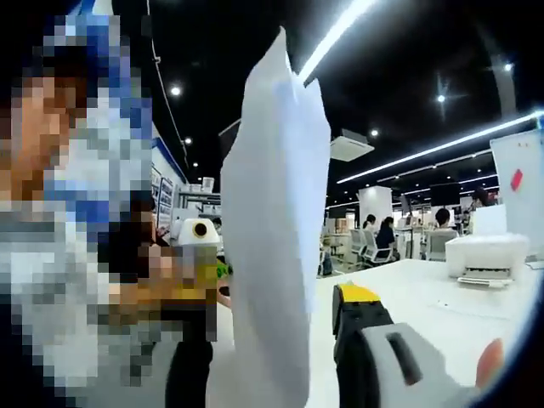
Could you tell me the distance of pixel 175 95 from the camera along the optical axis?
2110mm

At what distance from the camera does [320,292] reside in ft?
1.743

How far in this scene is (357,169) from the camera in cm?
464.4

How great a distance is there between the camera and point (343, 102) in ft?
7.567

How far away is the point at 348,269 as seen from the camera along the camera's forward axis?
347.4 centimetres

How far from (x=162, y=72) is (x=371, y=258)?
4350 millimetres

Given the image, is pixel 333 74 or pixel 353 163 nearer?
pixel 333 74

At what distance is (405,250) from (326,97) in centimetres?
318.2

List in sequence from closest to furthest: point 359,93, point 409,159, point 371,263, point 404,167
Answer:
point 359,93, point 371,263, point 409,159, point 404,167

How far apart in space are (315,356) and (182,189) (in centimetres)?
506.3

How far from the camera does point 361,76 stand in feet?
5.606

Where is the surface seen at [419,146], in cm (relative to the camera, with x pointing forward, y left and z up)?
(292.0, -339.2, 138.3)

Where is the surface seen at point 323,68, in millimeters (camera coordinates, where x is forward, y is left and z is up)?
(1711, -646, 1760)

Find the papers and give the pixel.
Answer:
(276,229)

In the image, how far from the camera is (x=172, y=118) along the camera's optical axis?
8.598 ft

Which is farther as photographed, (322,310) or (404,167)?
(404,167)

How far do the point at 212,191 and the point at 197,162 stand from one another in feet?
3.102

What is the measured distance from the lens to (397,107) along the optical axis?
2081mm
